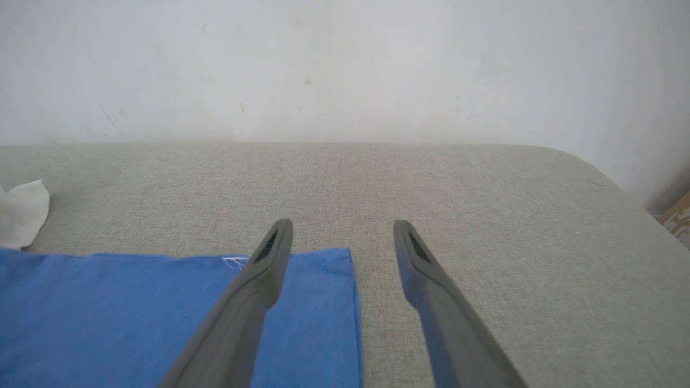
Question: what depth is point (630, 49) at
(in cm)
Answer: 42 cm.

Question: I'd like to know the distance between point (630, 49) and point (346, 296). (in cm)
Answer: 62 cm.

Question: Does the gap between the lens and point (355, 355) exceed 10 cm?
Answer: Yep.

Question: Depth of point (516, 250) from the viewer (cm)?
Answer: 23 cm.

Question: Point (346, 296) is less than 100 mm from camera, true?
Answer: Nope.

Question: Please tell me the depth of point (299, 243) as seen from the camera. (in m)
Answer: 0.23 m.

